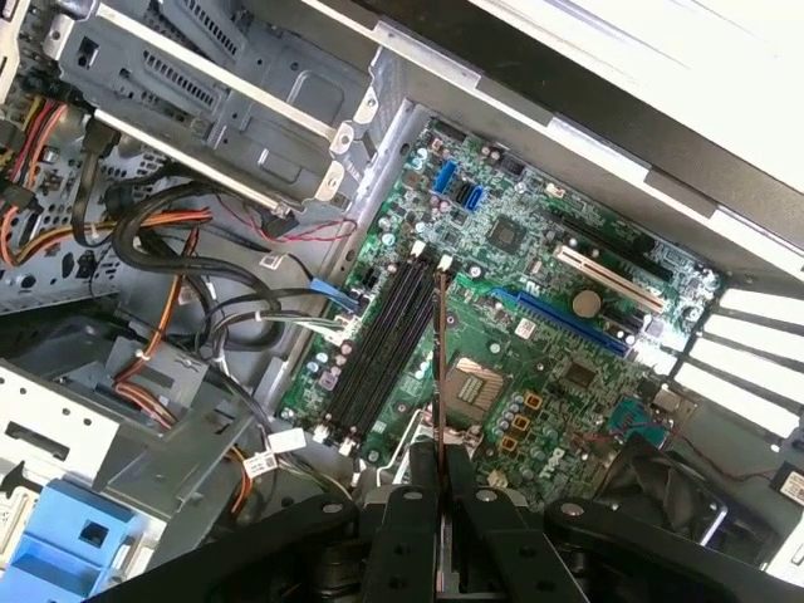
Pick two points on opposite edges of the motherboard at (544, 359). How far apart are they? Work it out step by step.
True span ≈ 24.4 cm
Opposite edges: (353, 266), (655, 414)
Span in the image = √((655 − 353)² + (414 − 266)²) = 336 px
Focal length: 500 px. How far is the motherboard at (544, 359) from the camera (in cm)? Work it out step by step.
Depth = focal length × true span ÷ span in the image = 500 × 24.4 ÷ 336 = 36.3 cm
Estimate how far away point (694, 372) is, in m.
0.347
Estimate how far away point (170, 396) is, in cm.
32.1
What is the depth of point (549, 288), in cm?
35.5
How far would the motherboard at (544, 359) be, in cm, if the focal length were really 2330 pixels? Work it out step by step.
Depth = focal length × true span ÷ span in the image = 2330 × 24.4 ÷ 336 = 169.2 cm
